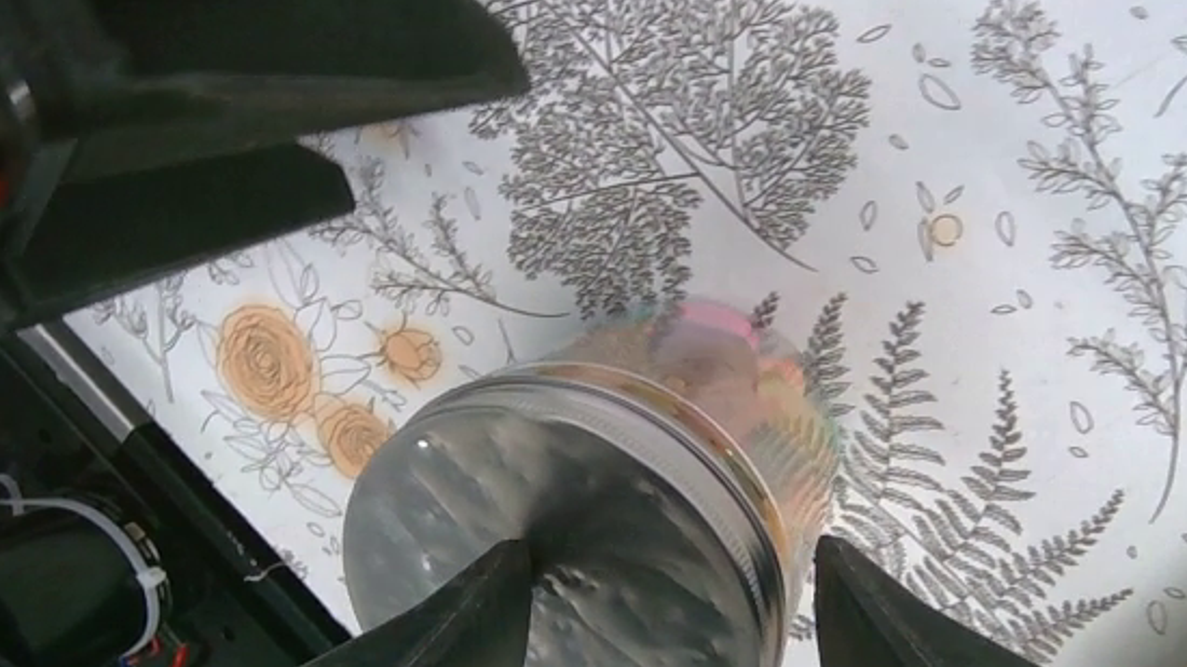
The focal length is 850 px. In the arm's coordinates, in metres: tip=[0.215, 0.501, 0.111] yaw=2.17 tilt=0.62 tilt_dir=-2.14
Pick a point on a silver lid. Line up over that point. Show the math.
Silver lid: at (655, 640)
Where the gripper would land: (674, 558)
Gap right in the image ≈ -0.001 m
Gap up in the image ≈ -0.012 m
Image right, in the arm's axes = (cos(yaw), sin(yaw)) = (cos(2.17), sin(2.17)) = (-0.564, 0.826)
Image up, in the arm's axes = (-sin(yaw), cos(yaw)) = (-0.826, -0.564)
Move = gap right * image right + gap up * image up = -0.001 * (-0.564, 0.826) + (-0.012) * (-0.826, -0.564) = (0.010, 0.006) m
Goal = tip + move = (0.215, 0.501) + (0.010, 0.006) = (0.225, 0.507) m
Distance to move = sqrt(0.010^2 + 0.006^2) = 0.012 m
Lined up before moving (within 0.02 m)? 0.012 < 0.02, so yes
